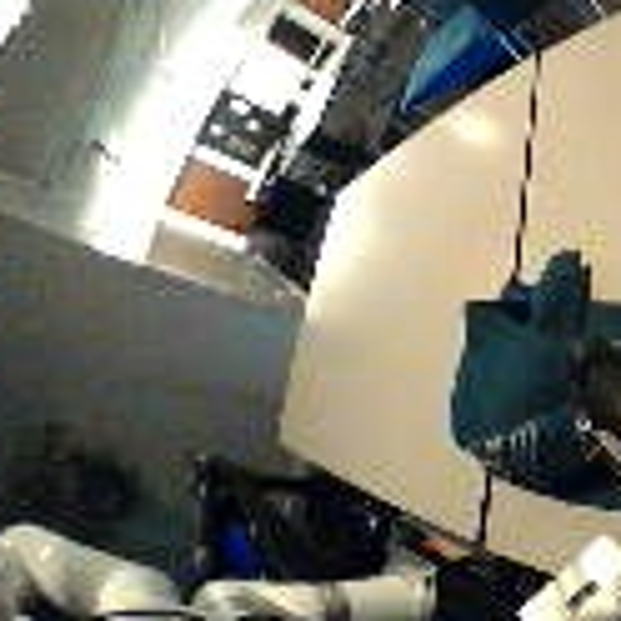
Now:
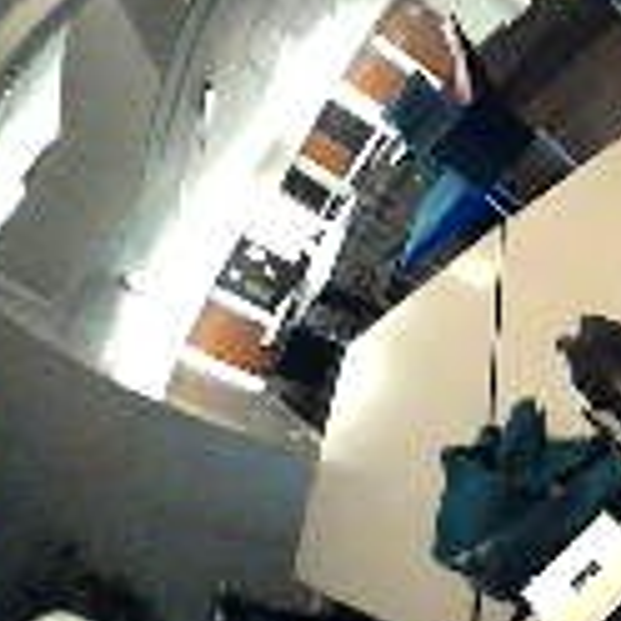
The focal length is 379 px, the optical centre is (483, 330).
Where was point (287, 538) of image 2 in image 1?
[274, 401]
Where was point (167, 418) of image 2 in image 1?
[148, 284]
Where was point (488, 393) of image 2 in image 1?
[513, 240]
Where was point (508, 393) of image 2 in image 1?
[539, 240]
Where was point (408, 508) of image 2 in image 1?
[410, 372]
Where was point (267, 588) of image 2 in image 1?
[252, 454]
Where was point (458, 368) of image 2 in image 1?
[464, 213]
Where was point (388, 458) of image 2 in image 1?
[386, 307]
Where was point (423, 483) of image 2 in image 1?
[430, 341]
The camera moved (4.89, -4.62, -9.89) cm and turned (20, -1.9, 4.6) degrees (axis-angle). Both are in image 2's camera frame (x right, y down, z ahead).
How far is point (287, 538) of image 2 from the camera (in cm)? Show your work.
Same point in image 1: (274, 401)
Lens distortion: too large to triangulate
Depth ~ 187.1 cm
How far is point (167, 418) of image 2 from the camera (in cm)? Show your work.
Same point in image 1: (148, 284)
Lens distortion: too large to triangulate
Depth ~ 159.3 cm
